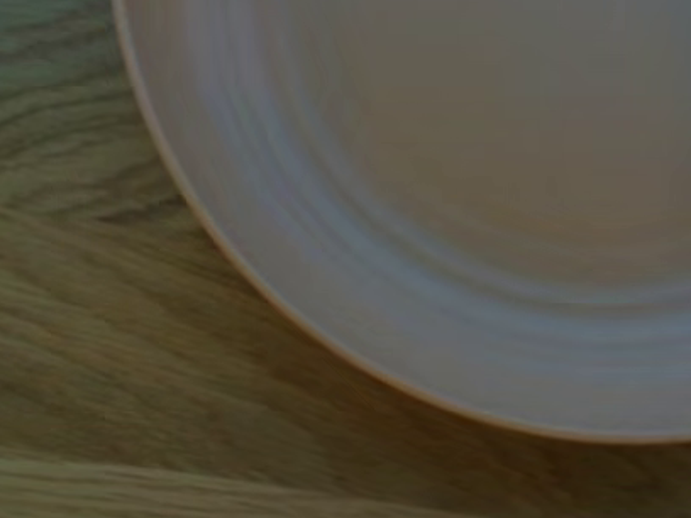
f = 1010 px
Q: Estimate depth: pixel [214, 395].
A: Approx. 231 mm
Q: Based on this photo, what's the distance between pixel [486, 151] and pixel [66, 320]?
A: Approx. 103 mm
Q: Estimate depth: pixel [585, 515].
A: Approx. 220 mm
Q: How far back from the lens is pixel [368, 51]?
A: Approx. 227 mm
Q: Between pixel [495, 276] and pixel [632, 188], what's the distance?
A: Approx. 36 mm
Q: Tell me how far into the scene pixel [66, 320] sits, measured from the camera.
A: Approx. 236 mm
